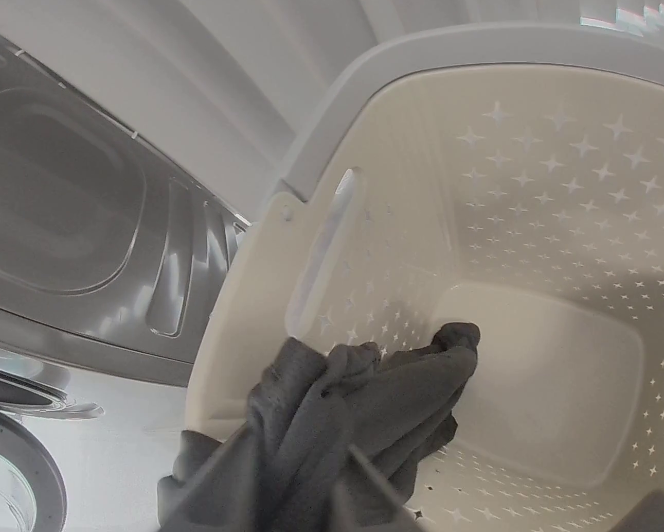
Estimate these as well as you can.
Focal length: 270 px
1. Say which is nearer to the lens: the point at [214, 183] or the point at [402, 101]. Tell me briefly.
The point at [402, 101] is closest.
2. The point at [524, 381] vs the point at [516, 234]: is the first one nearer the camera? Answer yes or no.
no
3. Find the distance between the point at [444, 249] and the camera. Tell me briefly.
0.327 m.
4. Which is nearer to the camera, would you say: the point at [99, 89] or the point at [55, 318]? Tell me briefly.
The point at [55, 318] is closer.
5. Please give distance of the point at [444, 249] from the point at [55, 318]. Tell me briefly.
Straight line: 0.422 m.
